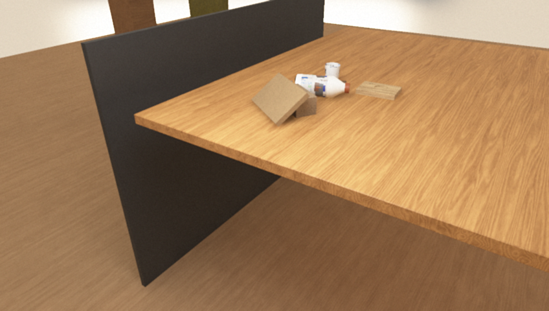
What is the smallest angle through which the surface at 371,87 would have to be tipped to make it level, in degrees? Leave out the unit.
1
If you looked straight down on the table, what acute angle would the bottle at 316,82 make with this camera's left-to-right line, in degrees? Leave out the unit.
13
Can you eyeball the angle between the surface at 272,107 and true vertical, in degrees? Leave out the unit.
52
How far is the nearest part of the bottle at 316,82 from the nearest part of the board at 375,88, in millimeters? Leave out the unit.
36
